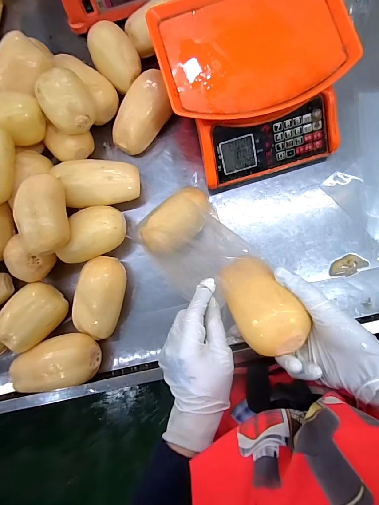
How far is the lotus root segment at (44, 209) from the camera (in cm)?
43.9
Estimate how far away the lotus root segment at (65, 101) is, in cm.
48.0
